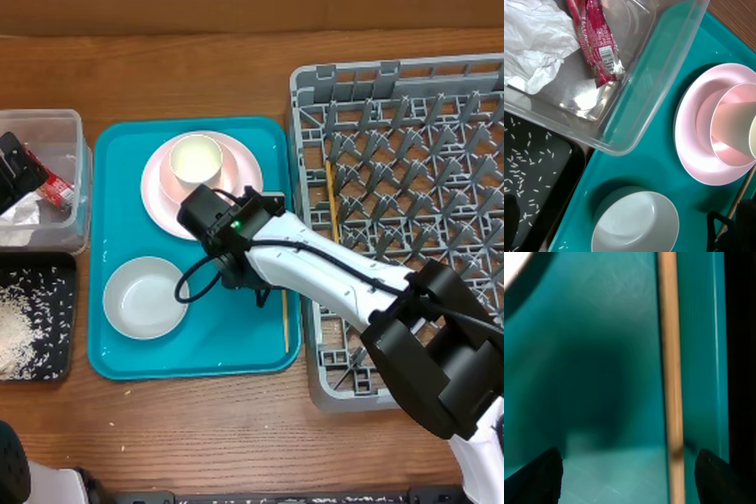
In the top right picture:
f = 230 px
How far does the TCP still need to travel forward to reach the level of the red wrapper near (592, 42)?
Roughly 7.8 inches.
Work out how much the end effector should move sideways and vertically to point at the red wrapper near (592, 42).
1.6 inches to the left / 1.8 inches up.
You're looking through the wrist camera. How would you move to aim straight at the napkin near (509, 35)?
4.1 inches to the left / 2.2 inches up.
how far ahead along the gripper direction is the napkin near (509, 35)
Roughly 5.6 inches.
